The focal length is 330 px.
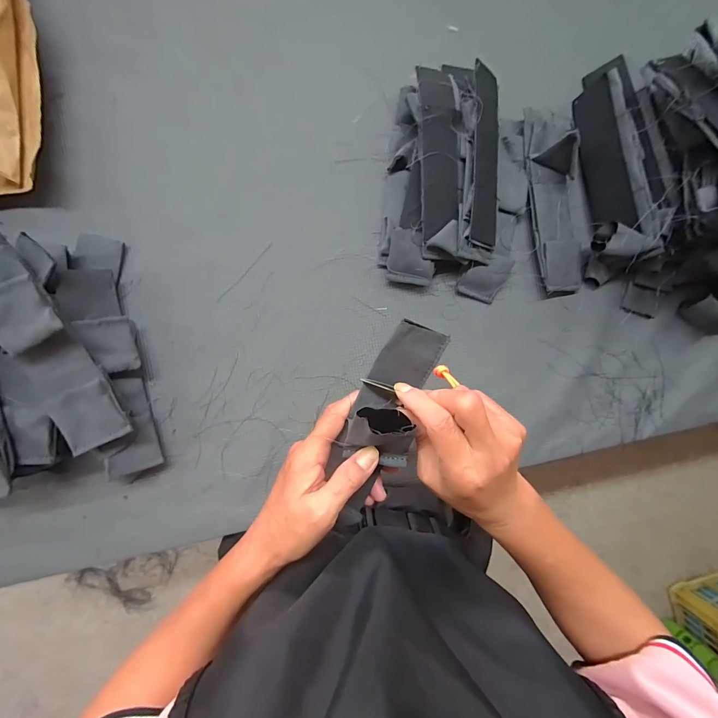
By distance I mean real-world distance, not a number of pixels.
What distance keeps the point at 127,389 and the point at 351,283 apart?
0.25m

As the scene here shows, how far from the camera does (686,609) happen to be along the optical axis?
1.19 m

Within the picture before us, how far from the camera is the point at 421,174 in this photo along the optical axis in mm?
334

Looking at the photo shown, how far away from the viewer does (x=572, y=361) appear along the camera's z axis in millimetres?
381

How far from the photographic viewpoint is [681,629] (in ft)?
4.00

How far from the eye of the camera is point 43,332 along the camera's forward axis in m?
0.26

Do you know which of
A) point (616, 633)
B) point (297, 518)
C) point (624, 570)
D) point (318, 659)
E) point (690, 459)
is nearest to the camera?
point (318, 659)

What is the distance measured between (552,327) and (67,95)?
54.8cm

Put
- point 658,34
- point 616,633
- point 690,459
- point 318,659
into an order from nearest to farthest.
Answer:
point 318,659, point 616,633, point 658,34, point 690,459

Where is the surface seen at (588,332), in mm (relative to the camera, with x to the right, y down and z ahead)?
(265, -31, 383)

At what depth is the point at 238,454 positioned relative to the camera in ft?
1.15

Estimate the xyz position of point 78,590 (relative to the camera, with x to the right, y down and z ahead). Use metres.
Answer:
(-1.003, 0.826, 1.186)

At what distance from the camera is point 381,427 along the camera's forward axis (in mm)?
207

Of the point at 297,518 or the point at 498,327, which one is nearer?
the point at 297,518

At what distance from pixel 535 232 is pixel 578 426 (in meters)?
0.22

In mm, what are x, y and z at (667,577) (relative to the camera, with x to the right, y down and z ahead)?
(1183, 838, 1272)

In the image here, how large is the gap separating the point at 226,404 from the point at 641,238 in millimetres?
458

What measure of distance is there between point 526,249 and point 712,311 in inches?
8.53

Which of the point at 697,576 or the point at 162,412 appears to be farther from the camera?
the point at 697,576

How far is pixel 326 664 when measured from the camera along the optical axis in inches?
6.38

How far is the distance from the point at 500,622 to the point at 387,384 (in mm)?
165

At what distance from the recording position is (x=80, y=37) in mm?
325
